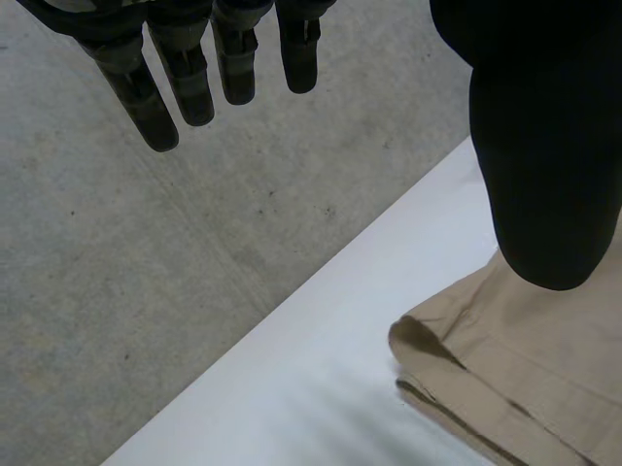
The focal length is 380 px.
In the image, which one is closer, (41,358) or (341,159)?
(41,358)

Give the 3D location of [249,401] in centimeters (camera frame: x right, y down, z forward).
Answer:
(-7.5, 19.8, 45.4)

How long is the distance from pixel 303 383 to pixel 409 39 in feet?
2.521

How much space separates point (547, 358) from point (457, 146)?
70.8 cm

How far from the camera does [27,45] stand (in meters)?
0.537

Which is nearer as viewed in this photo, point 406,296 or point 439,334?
point 439,334

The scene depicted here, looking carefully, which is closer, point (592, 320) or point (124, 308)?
point (592, 320)

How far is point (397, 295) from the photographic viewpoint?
0.457 meters

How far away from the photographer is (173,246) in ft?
2.009

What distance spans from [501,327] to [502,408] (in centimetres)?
7.3

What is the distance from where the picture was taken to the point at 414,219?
636 mm

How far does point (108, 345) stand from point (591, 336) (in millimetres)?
592

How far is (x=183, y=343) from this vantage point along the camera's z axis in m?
0.613

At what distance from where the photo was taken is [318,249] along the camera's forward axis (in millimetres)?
725

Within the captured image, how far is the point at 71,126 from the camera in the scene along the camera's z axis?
0.556 meters

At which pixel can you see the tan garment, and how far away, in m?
(515,359), 0.287 m

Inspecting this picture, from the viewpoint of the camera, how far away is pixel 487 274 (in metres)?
0.371

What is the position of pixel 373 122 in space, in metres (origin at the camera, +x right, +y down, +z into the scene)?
(0.128, -0.236, 0.791)
